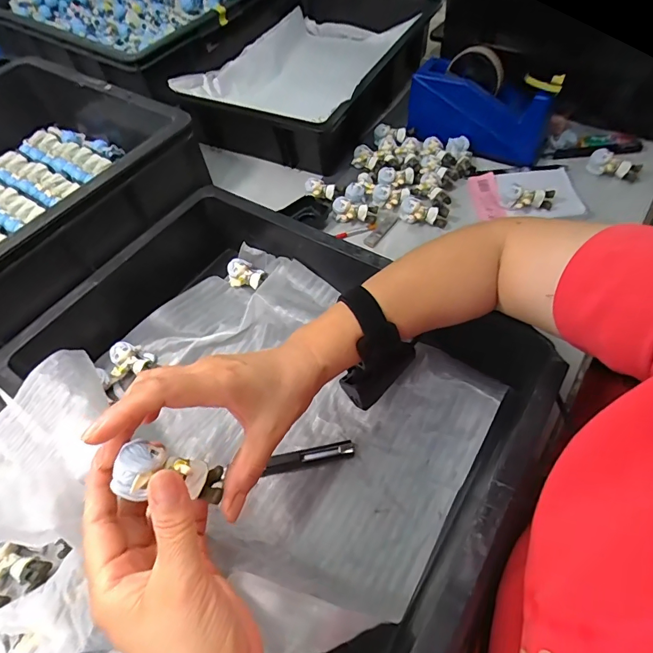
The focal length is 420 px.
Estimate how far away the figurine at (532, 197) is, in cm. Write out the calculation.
Edge pixels: (503, 195), (553, 202)
True size ≈ 6.4 cm
Size in the image = √((553 − 503)² + (202 − 195)²) = 50 px
Depth = focal length × true size / size in the image = 420 × 6.4 / 50 = 53.8 cm
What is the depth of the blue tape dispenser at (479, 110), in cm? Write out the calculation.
Edge pixels: (410, 91), (546, 133)
True size ≈ 19.9 cm
Size in the image = √((546 − 410)² + (133 − 91)²) = 142 px
Depth = focal length × true size / size in the image = 420 × 19.9 / 142 = 58.9 cm
